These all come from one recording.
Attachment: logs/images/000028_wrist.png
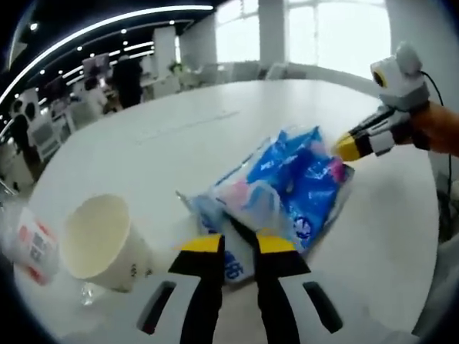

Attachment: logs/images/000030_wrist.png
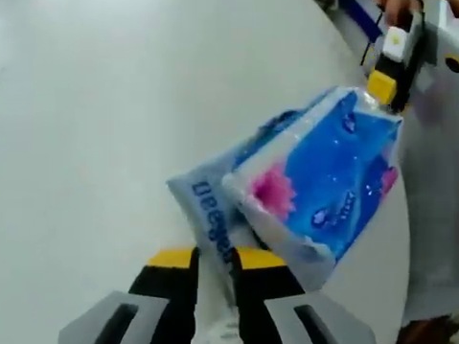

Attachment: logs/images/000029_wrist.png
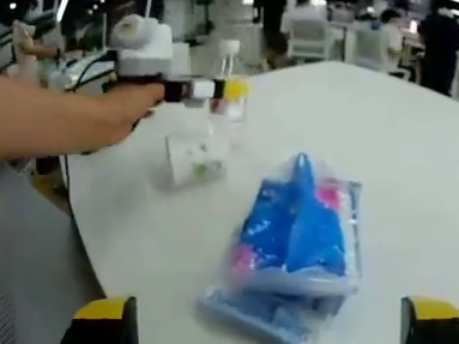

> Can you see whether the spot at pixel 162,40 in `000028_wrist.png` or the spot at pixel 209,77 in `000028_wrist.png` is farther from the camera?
the spot at pixel 162,40 in `000028_wrist.png`
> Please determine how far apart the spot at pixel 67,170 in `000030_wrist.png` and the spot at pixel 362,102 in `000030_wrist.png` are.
approximately 248 mm
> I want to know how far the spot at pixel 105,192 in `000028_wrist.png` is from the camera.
approximately 216 mm
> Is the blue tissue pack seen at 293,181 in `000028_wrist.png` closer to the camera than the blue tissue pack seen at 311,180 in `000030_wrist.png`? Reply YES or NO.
NO
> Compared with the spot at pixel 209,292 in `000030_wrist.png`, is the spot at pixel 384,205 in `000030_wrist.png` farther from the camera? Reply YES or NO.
YES
